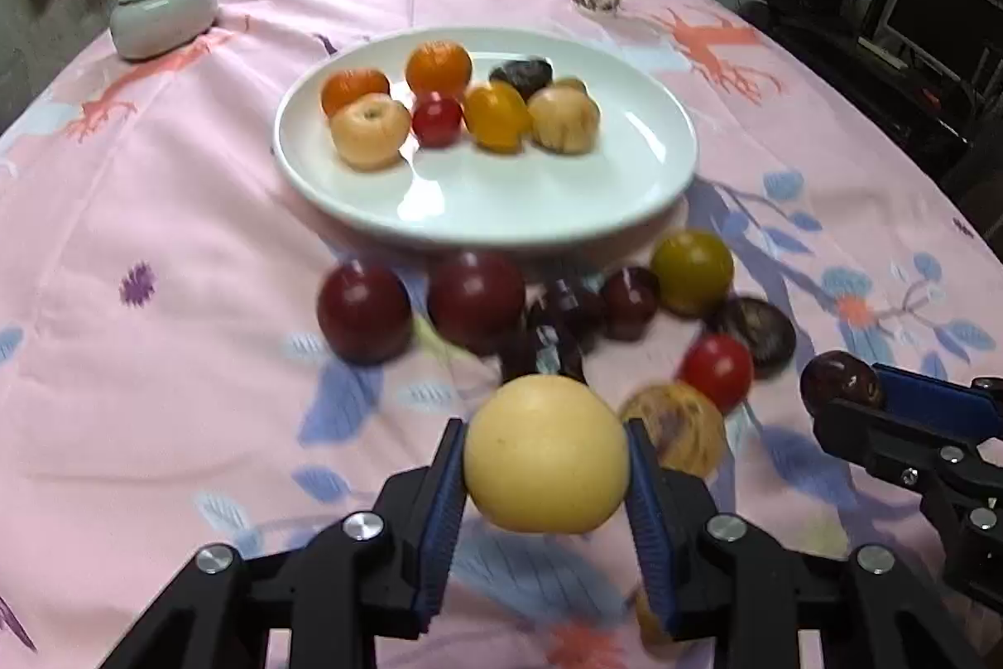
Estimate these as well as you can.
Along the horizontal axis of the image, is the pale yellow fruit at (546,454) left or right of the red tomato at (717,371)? left
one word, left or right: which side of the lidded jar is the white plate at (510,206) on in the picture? right
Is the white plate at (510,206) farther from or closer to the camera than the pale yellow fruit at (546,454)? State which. farther
